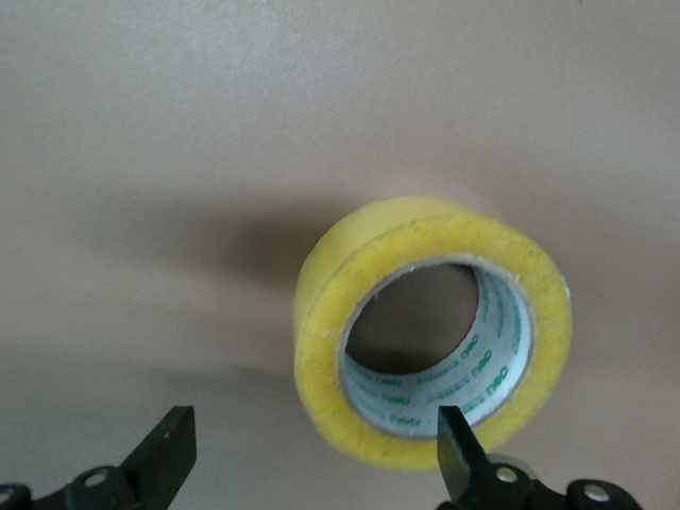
Is the tape near x=376, y=417 to the gripper's left or to its right? Tell me briefly.
right
